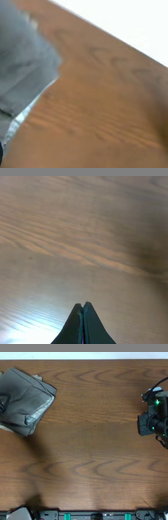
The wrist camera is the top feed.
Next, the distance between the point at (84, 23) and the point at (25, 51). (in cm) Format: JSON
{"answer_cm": 27.6}

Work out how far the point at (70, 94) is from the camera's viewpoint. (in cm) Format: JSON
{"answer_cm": 48.1}

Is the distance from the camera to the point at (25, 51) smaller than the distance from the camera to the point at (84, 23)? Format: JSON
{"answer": true}

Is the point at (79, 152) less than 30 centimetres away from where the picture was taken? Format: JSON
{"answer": false}

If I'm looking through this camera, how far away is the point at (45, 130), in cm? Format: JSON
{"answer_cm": 41.6}

